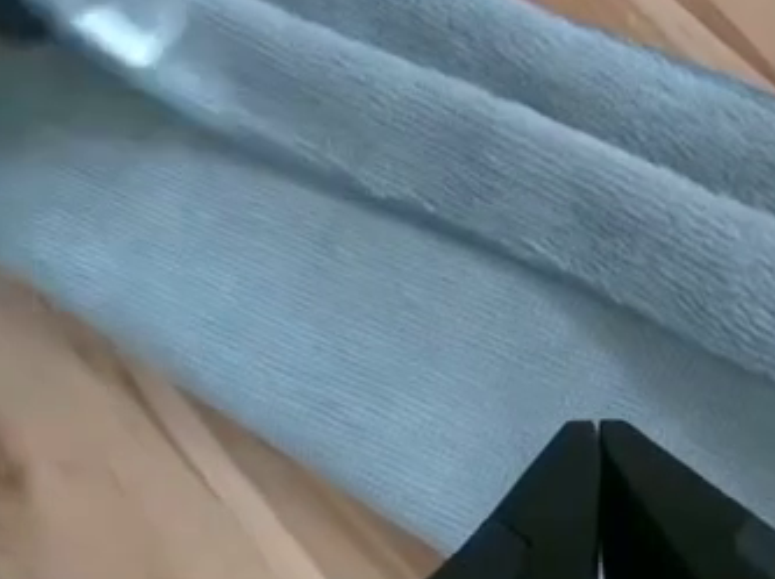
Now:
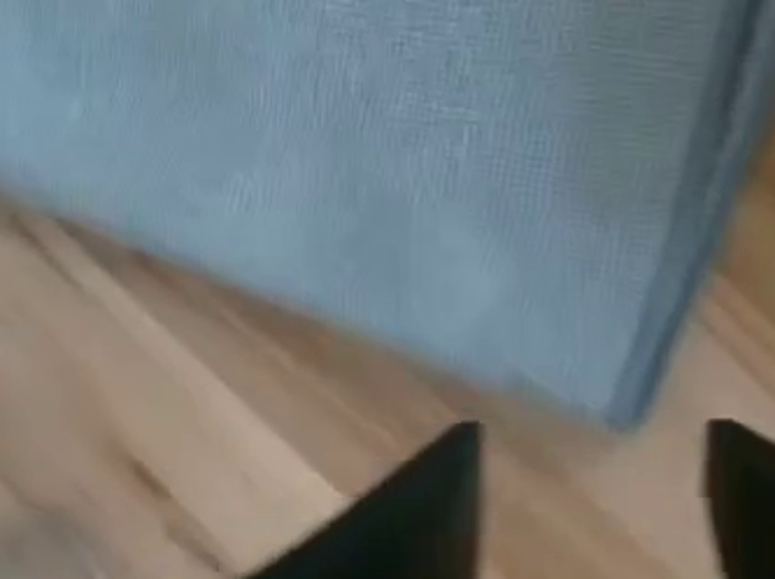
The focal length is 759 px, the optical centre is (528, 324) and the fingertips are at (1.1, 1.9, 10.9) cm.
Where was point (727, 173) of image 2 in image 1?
out of view
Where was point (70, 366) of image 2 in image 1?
[149, 538]
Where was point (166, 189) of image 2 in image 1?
[321, 402]
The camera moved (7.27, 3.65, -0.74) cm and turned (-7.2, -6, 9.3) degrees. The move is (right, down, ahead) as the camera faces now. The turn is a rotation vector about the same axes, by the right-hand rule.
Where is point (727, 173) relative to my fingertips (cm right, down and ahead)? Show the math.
Match in image 1: out of view, so can't triangulate
Depth by eye ≈ 17.6 cm
Right of the camera = (x - centre x) * depth / focal length = (727 - 528) * 17.6 / 759 = 4.6 cm
Down from the camera = (y - centre y) * depth / focal length = (173 - 324) * 17.6 / 759 = -3.5 cm
Offset = (right, down, depth) - fingertips = (4.6, -3.5, 17.6) - (1.1, 1.9, 10.9) = (3.5, -5.4, 6.7) cm
Is that point where the fingertips would close? no
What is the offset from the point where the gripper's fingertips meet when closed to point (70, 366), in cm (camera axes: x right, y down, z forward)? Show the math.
Match in image 1: (149, 538)
Lens distortion: small
Without the rotation = (149, 538) rotated by (7.2, 6, -9.3) degrees = (282, 479)
Parallax in x = 282 - 70 = 212 px
Pixels from centre = 282 - 528 = -246 px
Depth = (focal length * move right - pixels from centre * move ahead) / parallax = (759 * 7.27 - (-246) * (-0.74)) / 212 = (5517.93 - 182.04) / 212 = 5335.89 / 212 = 25.2 cm
Right of the camera ≈ -15.4 cm
Down from the camera ≈ 1.4 cm
Offset = (right, down, depth) - fingertips = (-15.4, 1.4, 25.2) - (1.1, 1.9, 10.9) = (-16.5, -0.5, 14.3) cm
Is that point where the fingertips would close? no
